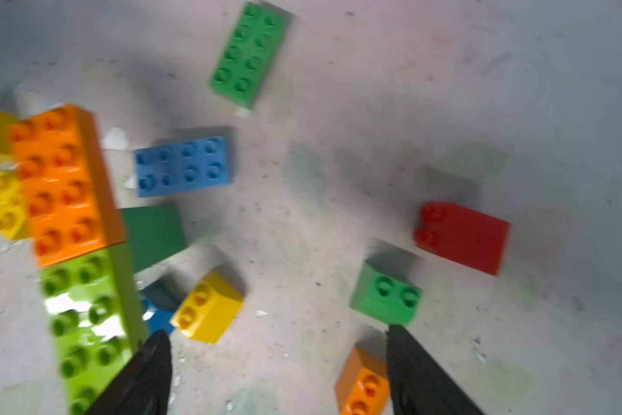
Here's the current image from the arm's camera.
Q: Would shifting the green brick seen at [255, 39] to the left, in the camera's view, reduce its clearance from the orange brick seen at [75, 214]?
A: yes
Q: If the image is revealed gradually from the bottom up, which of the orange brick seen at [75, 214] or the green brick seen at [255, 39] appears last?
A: the green brick
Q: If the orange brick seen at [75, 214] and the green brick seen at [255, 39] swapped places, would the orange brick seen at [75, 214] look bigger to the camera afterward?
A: no
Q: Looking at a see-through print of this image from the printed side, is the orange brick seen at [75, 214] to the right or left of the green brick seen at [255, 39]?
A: left
